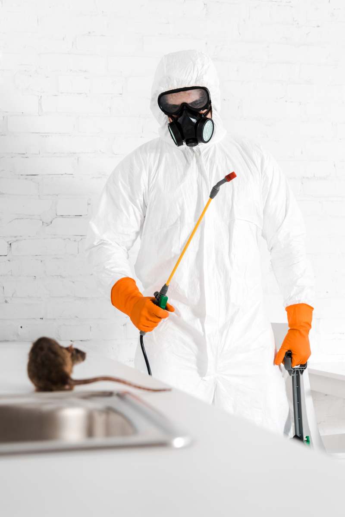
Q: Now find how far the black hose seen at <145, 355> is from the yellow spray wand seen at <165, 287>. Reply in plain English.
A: Close to 0.22 metres.
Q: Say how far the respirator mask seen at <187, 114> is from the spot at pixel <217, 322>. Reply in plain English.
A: Just about 0.65 metres.
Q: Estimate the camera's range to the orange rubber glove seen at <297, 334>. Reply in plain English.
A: Roughly 2.53 metres.
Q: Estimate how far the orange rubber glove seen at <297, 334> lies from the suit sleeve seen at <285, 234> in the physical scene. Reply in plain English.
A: About 0.33 metres.
